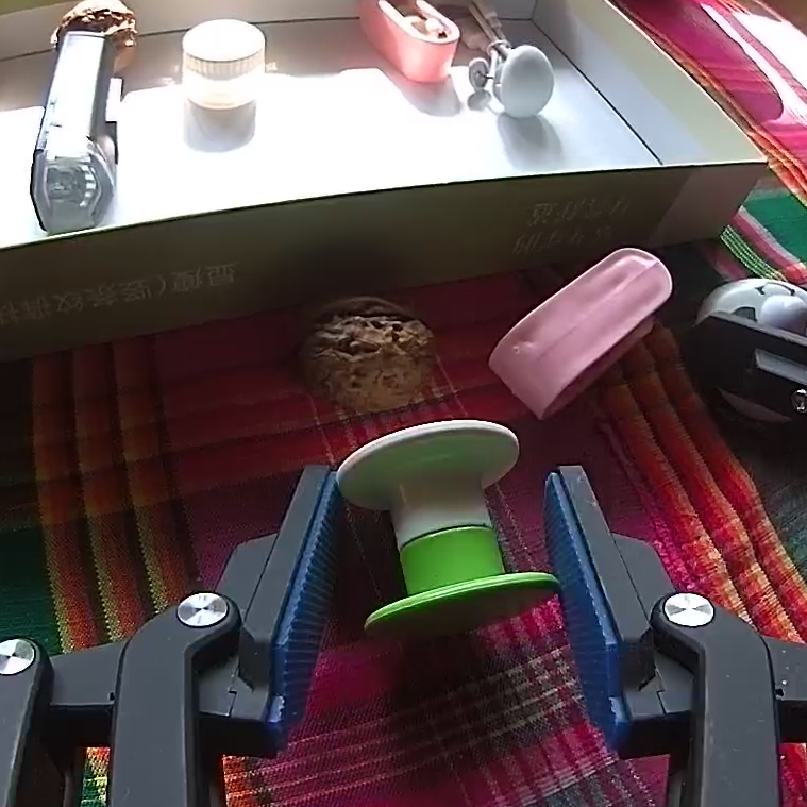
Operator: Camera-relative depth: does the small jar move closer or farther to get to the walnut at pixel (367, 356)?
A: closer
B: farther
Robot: A
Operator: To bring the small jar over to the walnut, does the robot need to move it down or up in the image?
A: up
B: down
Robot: B
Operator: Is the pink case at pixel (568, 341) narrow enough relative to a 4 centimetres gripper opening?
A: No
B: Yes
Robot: B
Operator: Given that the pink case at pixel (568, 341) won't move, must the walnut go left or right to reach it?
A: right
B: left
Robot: A
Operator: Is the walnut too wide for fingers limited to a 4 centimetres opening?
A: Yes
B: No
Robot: B
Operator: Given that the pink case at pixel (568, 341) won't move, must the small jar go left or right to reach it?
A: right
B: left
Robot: A
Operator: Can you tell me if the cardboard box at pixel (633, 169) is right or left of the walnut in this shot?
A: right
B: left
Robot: A
